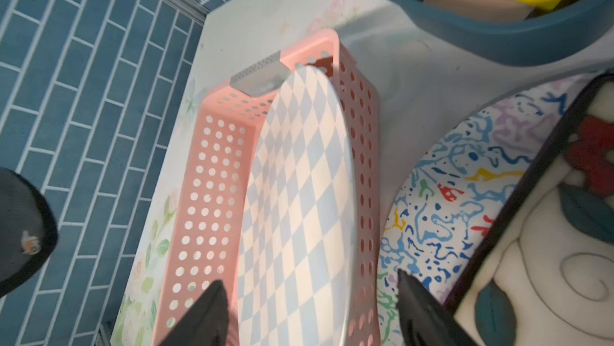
For the fingertips to be even with the pink basket near [204, 248], the arm must advance 15.7 cm.
For alignment with the pink basket near [204, 248], the direction of travel is left.
